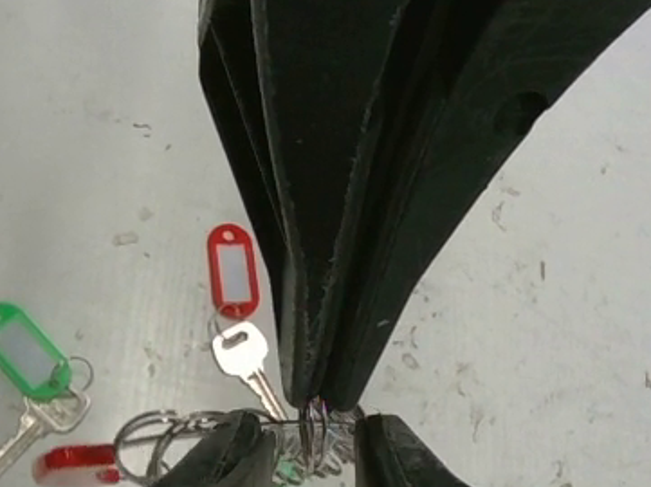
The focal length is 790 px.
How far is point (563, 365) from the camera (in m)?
0.444
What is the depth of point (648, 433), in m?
0.453
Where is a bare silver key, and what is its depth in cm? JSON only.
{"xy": [53, 417], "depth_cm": 32.9}
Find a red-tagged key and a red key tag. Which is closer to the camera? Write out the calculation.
Red-tagged key: at (74, 468), depth: about 32.7 cm
Red key tag: at (233, 260), depth: about 38.3 cm
Depths: 32.7 < 38.3
Answer: red-tagged key
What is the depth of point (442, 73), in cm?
11.0
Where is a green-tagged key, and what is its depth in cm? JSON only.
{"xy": [26, 356], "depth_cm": 33.2}
